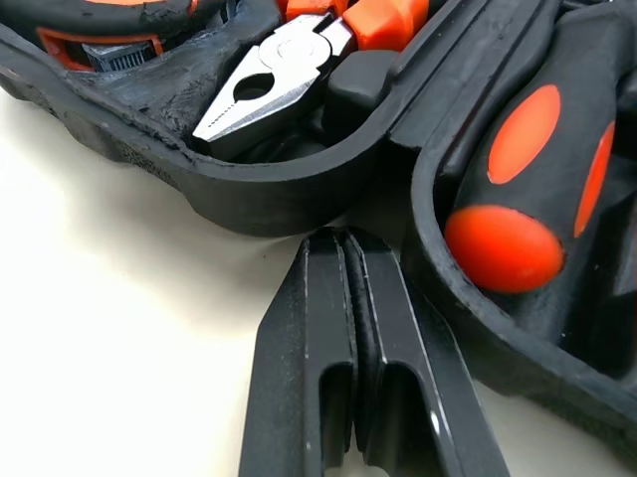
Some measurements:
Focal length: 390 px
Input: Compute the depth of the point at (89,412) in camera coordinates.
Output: around 84 millimeters
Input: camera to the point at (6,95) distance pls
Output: around 149 millimeters
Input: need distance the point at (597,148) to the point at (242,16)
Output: around 99 millimeters
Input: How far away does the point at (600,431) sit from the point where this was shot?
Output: around 61 millimeters
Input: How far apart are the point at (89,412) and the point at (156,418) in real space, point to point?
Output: around 16 millimeters
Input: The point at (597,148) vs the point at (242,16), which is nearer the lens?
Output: the point at (597,148)
